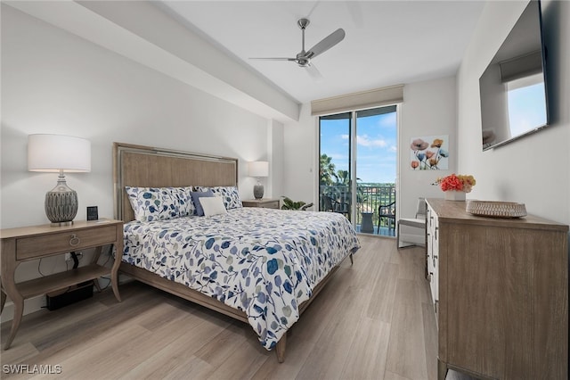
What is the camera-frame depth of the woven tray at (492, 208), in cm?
118.3
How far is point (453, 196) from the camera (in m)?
2.199
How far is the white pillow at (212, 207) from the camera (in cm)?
304.3
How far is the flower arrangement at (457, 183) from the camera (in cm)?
213.3
